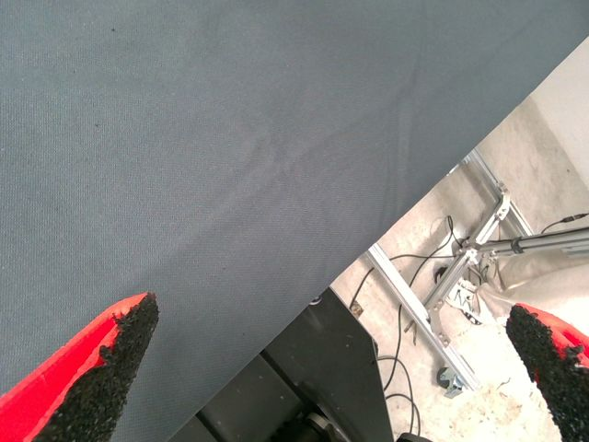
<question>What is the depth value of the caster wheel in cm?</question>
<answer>116.2 cm</answer>
